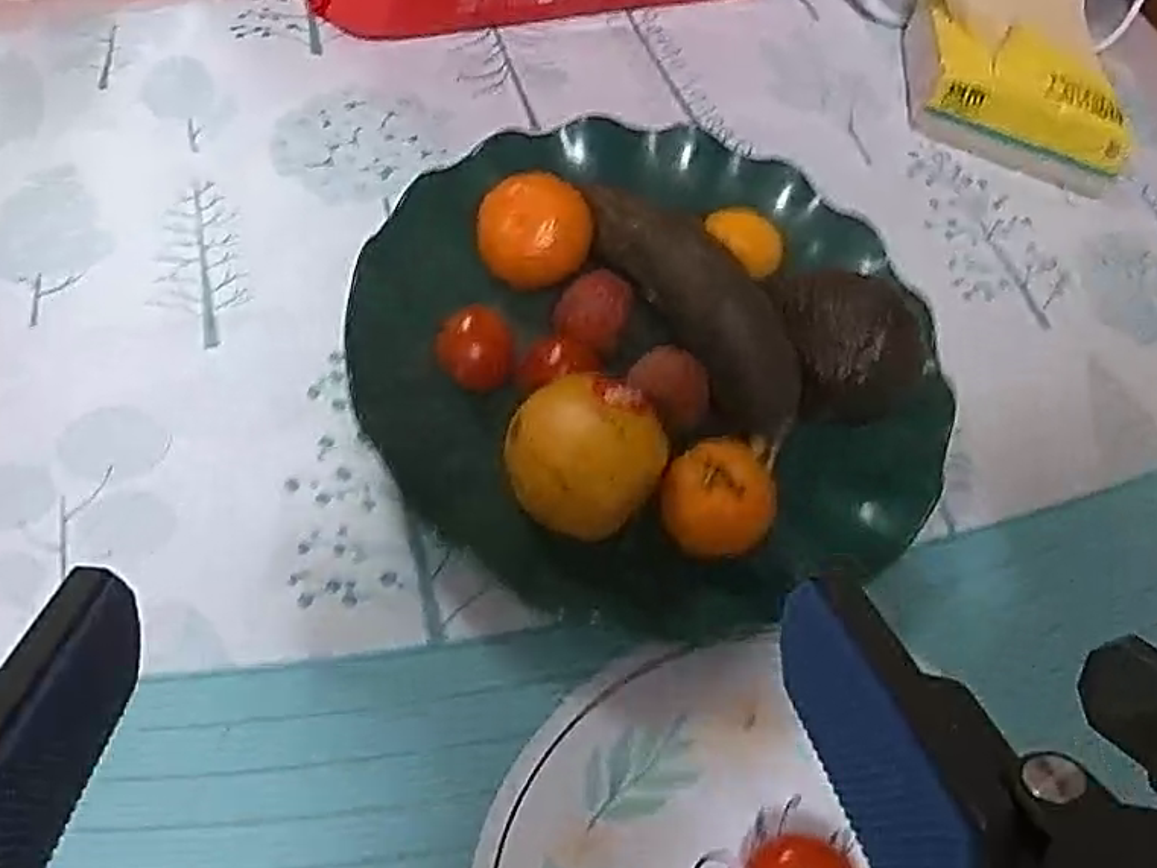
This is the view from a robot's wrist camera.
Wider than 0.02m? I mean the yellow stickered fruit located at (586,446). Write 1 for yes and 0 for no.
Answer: 1
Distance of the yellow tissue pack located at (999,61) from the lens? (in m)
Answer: 0.436
